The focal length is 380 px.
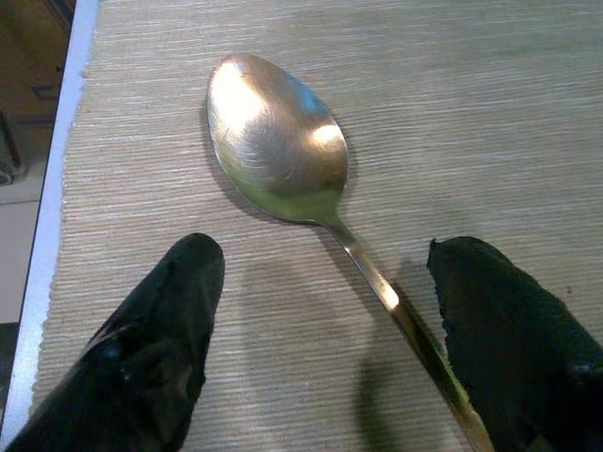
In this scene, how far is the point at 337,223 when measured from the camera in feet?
0.397

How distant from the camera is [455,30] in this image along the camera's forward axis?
0.503 feet

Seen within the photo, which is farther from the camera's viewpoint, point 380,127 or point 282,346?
point 380,127

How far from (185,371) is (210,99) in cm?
10.1

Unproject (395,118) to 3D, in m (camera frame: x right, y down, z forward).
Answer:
(0.034, -0.038, 0.137)

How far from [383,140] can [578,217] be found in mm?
66

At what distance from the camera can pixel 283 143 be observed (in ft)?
0.430

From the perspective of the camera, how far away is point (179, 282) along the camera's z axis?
0.079 metres

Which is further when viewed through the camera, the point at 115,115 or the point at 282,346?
the point at 115,115

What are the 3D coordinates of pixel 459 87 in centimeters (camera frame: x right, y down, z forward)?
(6.0, -5.1, 14.2)

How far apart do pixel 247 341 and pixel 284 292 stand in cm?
1.7

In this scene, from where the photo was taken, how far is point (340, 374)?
104 millimetres

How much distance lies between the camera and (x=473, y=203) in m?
0.123

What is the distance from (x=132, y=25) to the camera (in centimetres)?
16.4

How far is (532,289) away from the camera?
0.234ft

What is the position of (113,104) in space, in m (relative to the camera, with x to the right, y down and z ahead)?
(-0.072, -0.046, 0.146)

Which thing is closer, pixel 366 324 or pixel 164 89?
pixel 366 324

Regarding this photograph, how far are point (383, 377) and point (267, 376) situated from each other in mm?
32

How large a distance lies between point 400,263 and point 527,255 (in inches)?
1.51

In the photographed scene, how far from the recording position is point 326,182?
0.127 m

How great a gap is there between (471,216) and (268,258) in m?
0.066
